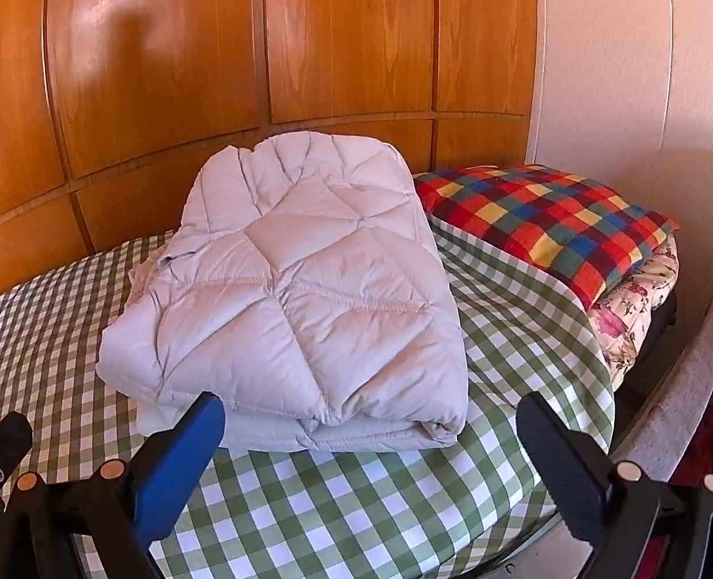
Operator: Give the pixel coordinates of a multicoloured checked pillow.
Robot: (x=553, y=222)
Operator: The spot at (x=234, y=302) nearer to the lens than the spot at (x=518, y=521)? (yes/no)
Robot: yes
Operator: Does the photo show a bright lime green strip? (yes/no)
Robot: no
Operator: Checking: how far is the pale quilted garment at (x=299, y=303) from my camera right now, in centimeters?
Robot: 21.5
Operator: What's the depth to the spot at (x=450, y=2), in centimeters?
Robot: 59.4
